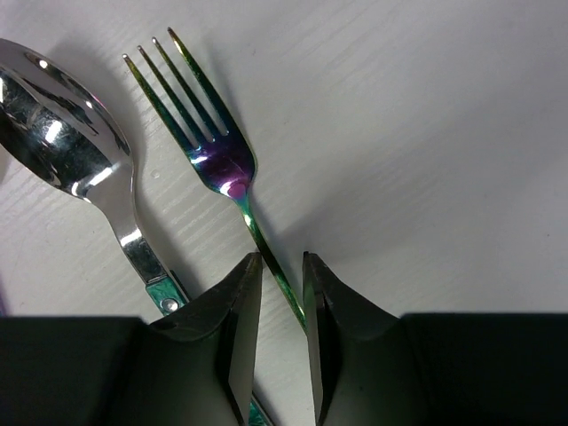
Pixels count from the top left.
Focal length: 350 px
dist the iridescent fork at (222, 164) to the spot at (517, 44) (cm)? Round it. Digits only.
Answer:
12
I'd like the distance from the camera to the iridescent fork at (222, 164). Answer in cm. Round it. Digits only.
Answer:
14
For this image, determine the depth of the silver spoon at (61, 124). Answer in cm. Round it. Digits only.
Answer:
11
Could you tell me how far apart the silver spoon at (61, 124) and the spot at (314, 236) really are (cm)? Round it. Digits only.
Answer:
10
